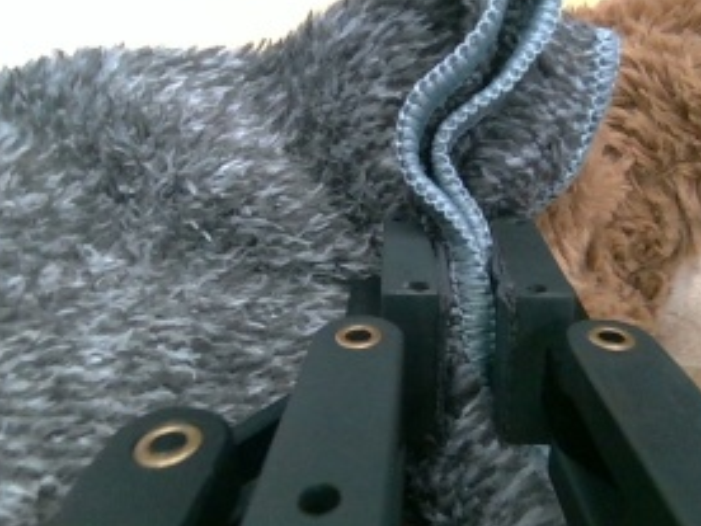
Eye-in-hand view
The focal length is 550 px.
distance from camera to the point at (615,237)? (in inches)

5.4 in

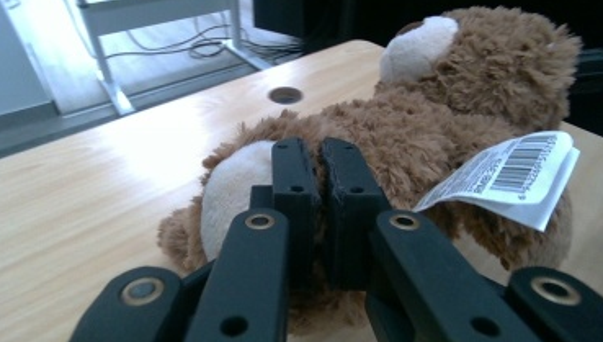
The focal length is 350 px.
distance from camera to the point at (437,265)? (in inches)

2.5 in

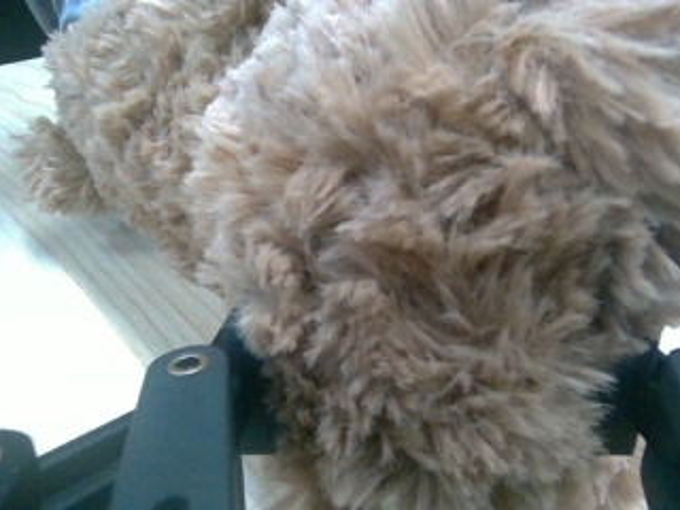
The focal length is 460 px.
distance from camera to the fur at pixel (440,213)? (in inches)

2.5 in

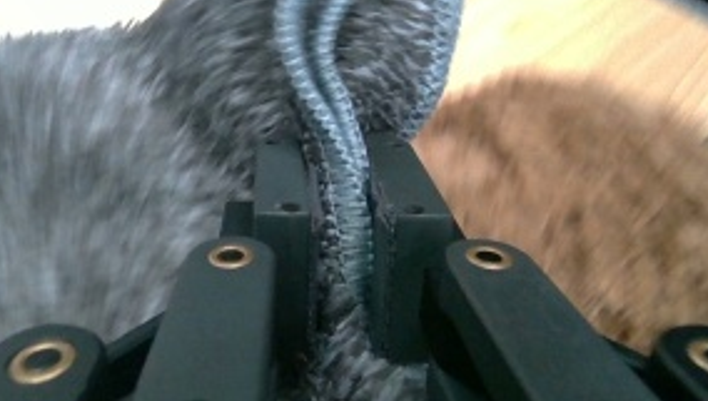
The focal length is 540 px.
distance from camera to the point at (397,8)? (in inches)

4.2 in

